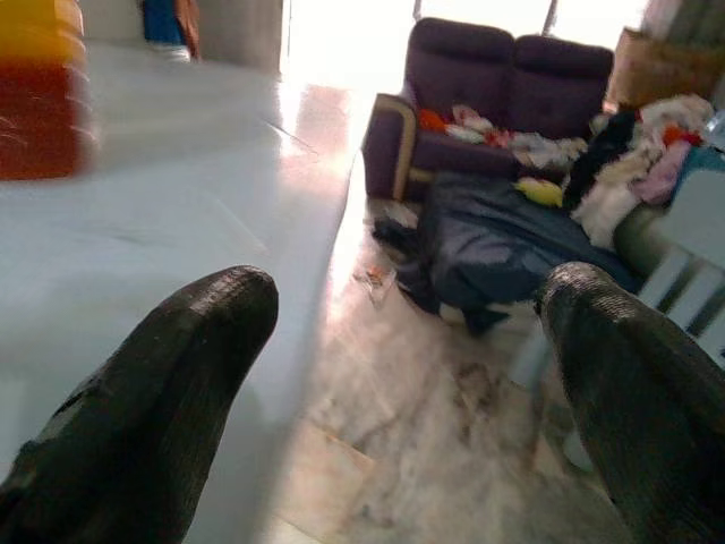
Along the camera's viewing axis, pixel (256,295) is 9.4cm out.
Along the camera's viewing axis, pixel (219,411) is 7.7cm out.
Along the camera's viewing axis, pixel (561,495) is 88.0cm out.
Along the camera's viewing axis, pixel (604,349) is 7.7cm out.
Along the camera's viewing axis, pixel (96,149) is 29.7cm out.
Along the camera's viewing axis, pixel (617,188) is 135.8cm out.
